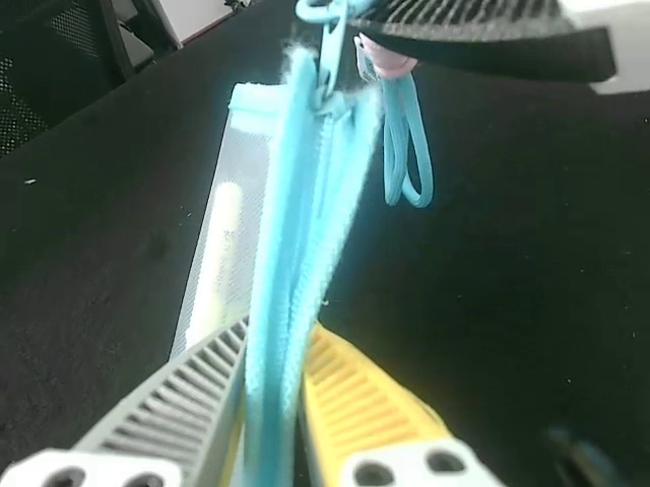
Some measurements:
**Question:** How much further away from here is the spot at pixel (x=489, y=107) than the spot at pixel (x=303, y=356)? Answer in millimeters. Reply in plain English.
**Answer:** The difference in camera distance, the spot at pixel (x=489, y=107) minus the spot at pixel (x=303, y=356), is 230 mm.

**Question:** Check whether the distance from the camera to the spot at pixel (x=561, y=209) is below 100 mm. Write 1 for yes and 0 for no.
**Answer:** 0

**Question:** In terms of depth, which comes first from the camera: the spot at pixel (x=430, y=130) or the spot at pixel (x=117, y=387)? Reply in plain English.
**Answer:** Of the spot at pixel (x=430, y=130) and the spot at pixel (x=117, y=387), the shallower in depth is the spot at pixel (x=117, y=387).

